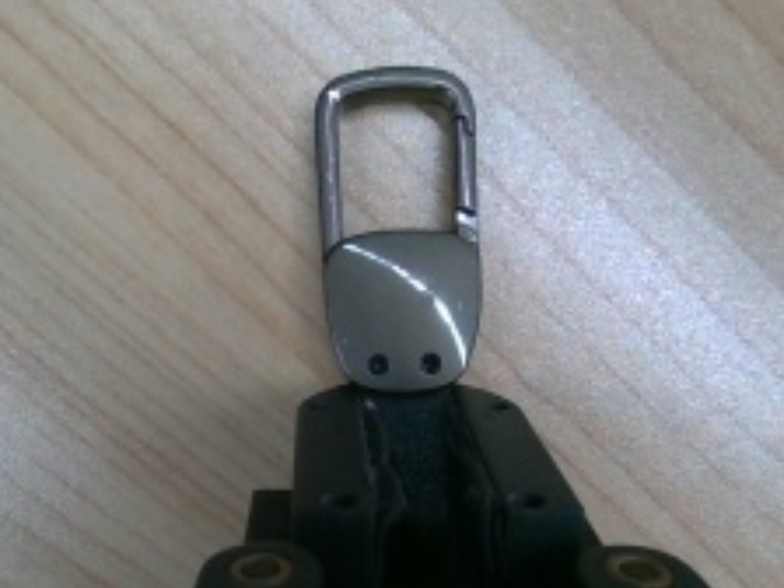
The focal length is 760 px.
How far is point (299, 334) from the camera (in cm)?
10.9
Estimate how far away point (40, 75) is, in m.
0.105
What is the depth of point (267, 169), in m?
0.106
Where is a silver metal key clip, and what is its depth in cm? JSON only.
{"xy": [404, 285], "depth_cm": 8.6}
